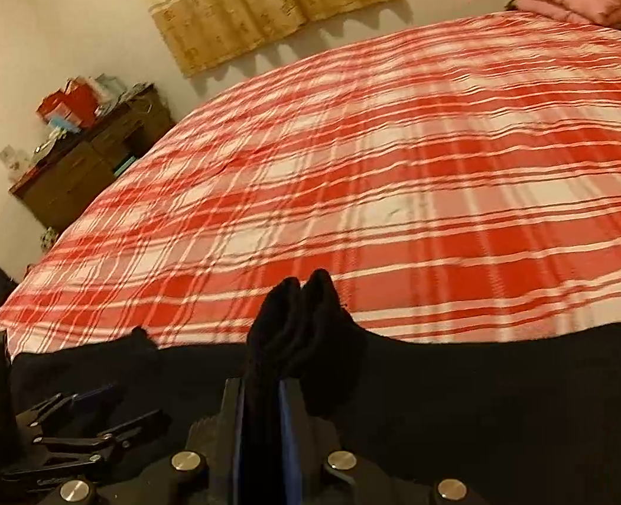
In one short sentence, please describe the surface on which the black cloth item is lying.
It is lying on a bed covered with a red and white plaid sheet.
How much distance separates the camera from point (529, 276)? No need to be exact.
About 220mm.
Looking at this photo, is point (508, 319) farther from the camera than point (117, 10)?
No.
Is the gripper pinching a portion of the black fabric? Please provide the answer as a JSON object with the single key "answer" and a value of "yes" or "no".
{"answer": "yes"}
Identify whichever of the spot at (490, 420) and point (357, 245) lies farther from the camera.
Point (357, 245).
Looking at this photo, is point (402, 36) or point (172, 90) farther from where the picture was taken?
Point (172, 90).
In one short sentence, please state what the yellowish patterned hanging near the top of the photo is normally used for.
It is a curtain, which is normally used to cover a window and block light or provide privacy.
